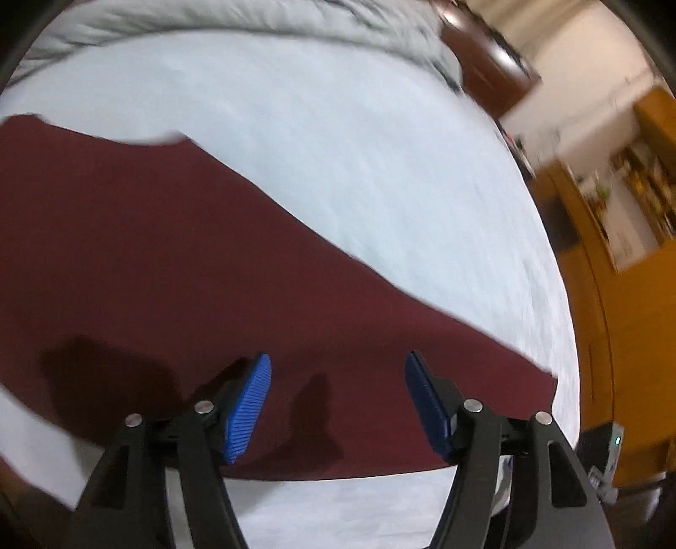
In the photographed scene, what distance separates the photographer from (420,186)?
1.134 feet

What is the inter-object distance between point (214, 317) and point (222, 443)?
0.100 m

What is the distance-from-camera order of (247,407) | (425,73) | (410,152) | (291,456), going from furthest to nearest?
(425,73) → (410,152) → (291,456) → (247,407)

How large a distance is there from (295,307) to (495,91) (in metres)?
1.966

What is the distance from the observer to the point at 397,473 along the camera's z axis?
0.543 feet

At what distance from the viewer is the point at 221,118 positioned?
0.212 metres

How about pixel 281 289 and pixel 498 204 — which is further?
pixel 498 204

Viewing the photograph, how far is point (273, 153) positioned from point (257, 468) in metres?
0.264

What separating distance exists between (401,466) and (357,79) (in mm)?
659

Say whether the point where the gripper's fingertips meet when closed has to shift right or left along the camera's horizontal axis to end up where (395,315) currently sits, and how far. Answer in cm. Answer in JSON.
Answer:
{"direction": "right", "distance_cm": 5.0}

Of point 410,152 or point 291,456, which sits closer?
point 291,456

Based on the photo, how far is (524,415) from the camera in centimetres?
25.1

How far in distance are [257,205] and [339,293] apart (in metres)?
0.095

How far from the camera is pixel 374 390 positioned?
17.8 cm

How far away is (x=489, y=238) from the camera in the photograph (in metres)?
0.409

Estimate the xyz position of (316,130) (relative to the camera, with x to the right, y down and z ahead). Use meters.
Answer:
(-0.025, -0.195, 0.280)

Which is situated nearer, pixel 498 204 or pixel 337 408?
pixel 337 408

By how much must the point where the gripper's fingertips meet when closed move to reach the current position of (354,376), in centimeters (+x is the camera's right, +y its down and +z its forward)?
(1.3, 2.8, 4.6)

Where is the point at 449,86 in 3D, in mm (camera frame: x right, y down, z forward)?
(561, -1006, 918)

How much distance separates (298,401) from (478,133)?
1094 mm

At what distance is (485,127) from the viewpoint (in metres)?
0.934

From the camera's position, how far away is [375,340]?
19.5cm

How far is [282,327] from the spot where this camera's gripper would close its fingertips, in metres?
0.051

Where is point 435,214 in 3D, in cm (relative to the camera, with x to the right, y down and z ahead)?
(13.8, -10.4, 33.8)

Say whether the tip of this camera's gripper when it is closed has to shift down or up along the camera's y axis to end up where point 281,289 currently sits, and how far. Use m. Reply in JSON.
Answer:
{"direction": "up", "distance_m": 0.034}

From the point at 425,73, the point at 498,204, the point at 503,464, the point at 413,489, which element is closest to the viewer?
the point at 413,489

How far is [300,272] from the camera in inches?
7.39
